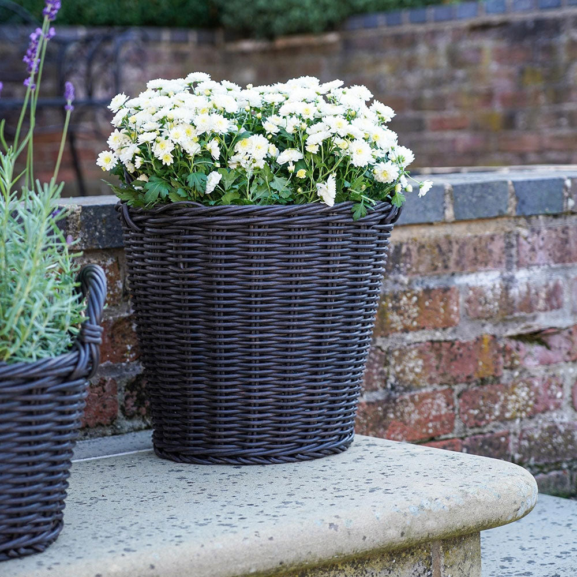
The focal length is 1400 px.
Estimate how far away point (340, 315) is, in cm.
198.7
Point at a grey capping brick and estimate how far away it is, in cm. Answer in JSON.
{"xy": [95, 222], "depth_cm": 214.4}
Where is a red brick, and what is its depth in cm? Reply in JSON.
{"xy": [446, 362], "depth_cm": 245.3}
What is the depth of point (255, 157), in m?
1.907
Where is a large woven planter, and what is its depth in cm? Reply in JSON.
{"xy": [253, 325], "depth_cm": 194.5}
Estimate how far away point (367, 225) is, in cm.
197.7
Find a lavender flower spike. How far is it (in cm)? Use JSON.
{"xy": [33, 52], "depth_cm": 181.0}
